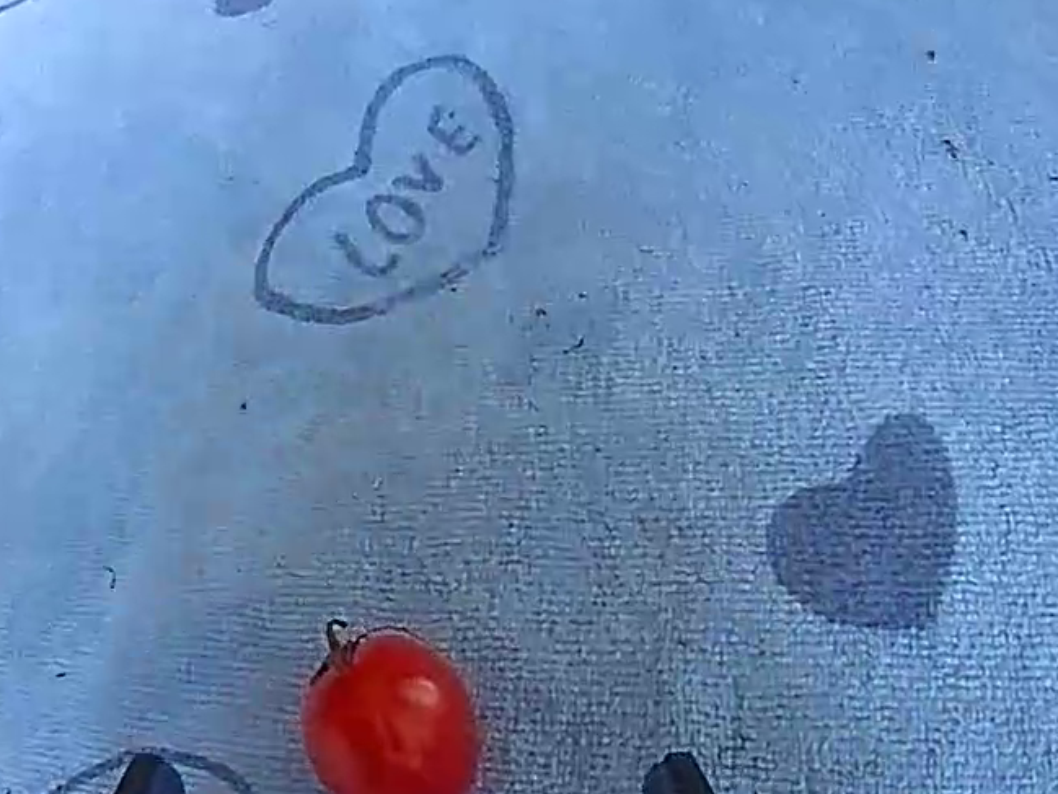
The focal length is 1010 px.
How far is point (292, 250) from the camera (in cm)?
21.8
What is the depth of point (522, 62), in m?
0.221
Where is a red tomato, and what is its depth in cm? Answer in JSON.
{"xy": [393, 734], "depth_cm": 13.9}
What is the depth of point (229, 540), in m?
0.187
